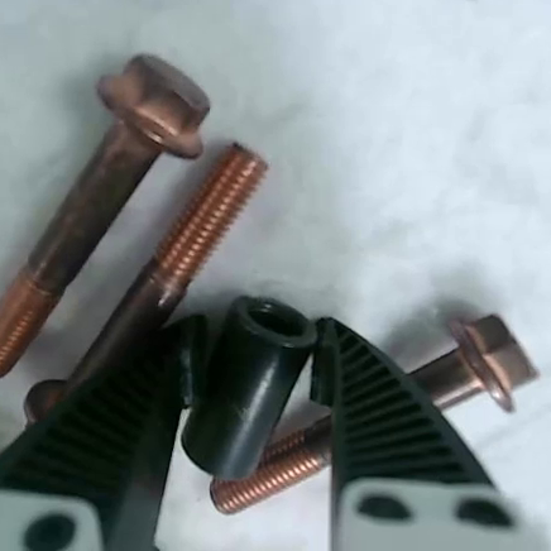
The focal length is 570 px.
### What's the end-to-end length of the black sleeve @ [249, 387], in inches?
About 1.6 in.

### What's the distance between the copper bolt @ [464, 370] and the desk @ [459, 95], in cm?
About 5.9 cm.

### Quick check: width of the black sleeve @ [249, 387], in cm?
About 1.8 cm.

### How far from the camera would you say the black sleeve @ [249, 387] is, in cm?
About 11.9 cm.

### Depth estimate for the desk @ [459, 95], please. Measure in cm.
About 11.7 cm.

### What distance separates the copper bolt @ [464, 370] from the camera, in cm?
About 12.5 cm.

